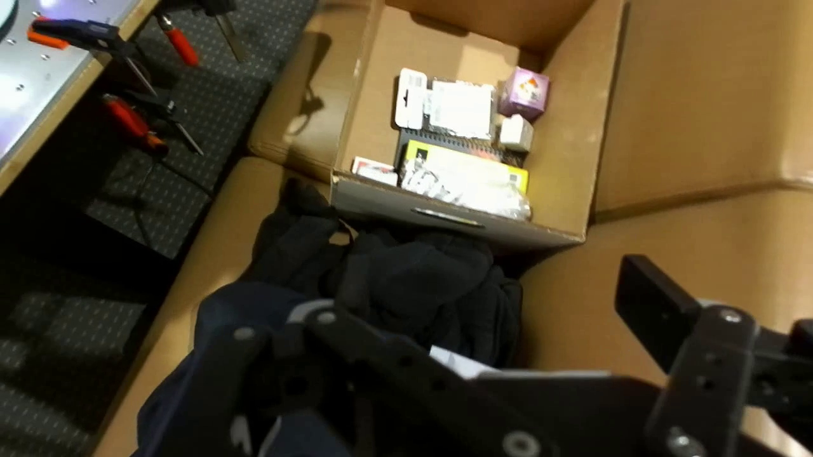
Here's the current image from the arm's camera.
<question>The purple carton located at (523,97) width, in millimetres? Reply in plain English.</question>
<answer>In reality, the purple carton located at (523,97) is 74mm wide.</answer>
